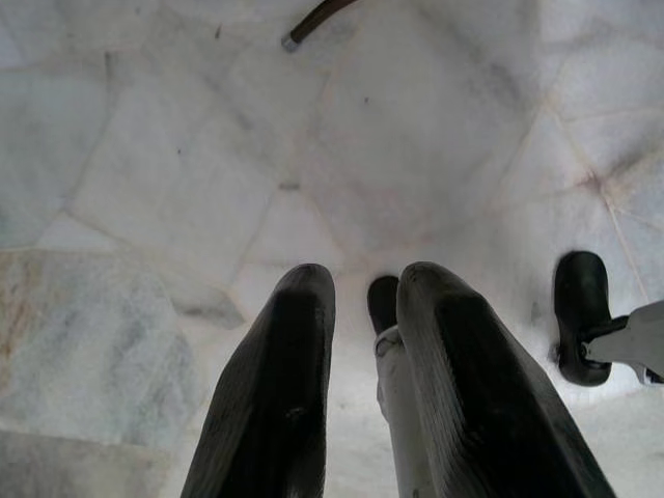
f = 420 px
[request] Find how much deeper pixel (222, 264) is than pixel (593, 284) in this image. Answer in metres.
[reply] 0.092
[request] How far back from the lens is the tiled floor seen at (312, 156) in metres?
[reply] 0.673
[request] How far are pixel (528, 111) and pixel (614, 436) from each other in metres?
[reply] 0.502
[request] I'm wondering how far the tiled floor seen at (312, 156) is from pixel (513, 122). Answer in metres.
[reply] 0.312
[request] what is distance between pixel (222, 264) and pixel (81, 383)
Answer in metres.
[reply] 0.326
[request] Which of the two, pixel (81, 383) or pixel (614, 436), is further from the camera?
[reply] pixel (81, 383)
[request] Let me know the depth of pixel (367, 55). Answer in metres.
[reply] 0.664
